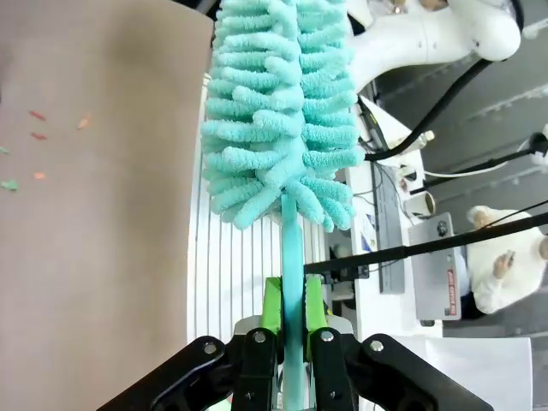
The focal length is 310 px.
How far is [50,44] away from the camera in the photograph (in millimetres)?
408

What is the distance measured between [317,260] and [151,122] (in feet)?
1.91

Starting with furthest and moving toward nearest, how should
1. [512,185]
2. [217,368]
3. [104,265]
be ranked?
[512,185] > [104,265] > [217,368]

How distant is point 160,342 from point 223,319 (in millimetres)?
243

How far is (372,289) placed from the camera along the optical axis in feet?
2.76

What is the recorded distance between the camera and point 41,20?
39.5 centimetres

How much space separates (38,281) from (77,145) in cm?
22.1

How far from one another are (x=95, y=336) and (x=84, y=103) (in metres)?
0.38

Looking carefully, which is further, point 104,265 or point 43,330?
point 104,265

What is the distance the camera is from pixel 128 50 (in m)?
0.51

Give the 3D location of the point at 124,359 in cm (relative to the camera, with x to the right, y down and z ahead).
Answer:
(-22.6, 22.5, 39.3)

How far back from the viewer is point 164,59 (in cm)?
56.6

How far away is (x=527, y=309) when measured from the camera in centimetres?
161.5

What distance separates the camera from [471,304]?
1.38 m

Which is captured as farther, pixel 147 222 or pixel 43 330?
pixel 147 222

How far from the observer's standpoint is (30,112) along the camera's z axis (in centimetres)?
37.5

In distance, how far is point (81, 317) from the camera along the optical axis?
0.37m

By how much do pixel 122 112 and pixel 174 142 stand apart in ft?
0.37

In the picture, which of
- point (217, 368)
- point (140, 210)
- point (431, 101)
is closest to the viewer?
point (217, 368)

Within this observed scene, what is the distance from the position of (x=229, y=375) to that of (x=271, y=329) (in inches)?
0.93

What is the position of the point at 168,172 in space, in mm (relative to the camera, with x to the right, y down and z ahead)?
(-186, -65, 520)

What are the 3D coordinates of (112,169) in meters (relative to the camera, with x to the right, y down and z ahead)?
(-0.263, -0.065, 0.456)

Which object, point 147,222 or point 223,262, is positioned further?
point 223,262
